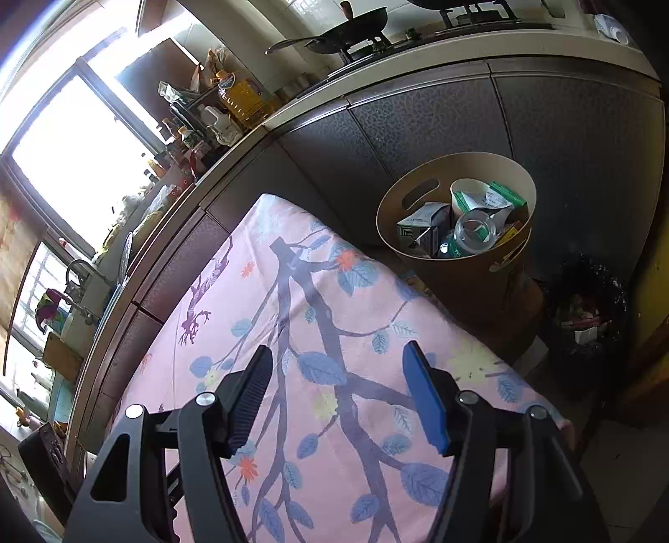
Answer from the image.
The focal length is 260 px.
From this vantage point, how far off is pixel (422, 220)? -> About 29.2 cm from the camera.
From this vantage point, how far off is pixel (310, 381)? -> About 21.0 cm from the camera.
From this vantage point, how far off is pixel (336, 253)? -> About 26.3 cm from the camera.
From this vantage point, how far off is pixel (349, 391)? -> About 18.5 cm from the camera.
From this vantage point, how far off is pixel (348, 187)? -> About 87.5 cm from the camera.
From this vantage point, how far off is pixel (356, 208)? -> About 96.2 cm from the camera.
